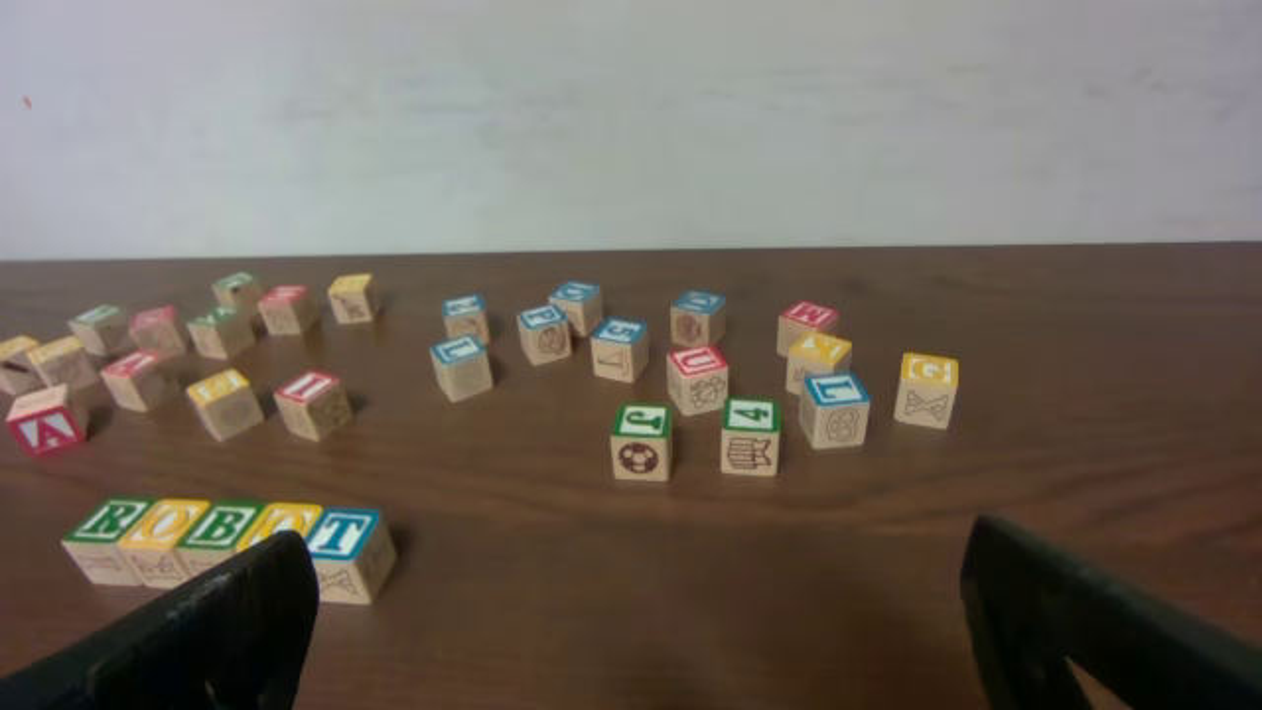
Input: how wide is the pale block at (695,365), more than 2 inches?
Output: no
